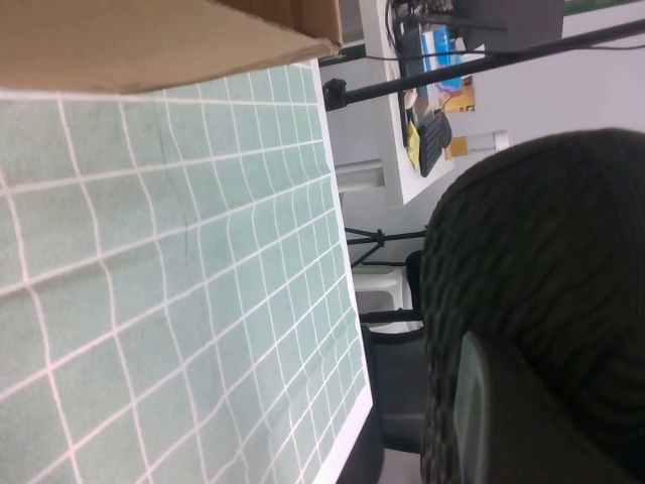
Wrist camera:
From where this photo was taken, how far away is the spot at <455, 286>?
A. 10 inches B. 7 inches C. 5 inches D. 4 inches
C.
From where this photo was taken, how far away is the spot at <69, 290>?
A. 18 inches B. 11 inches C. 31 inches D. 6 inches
B.
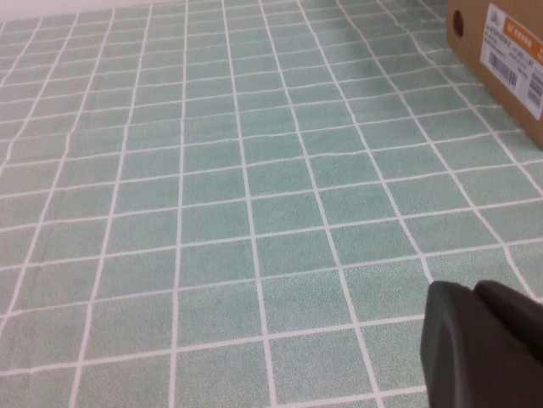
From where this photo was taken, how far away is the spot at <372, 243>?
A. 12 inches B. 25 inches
A.
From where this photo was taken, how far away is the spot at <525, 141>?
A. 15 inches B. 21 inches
A.
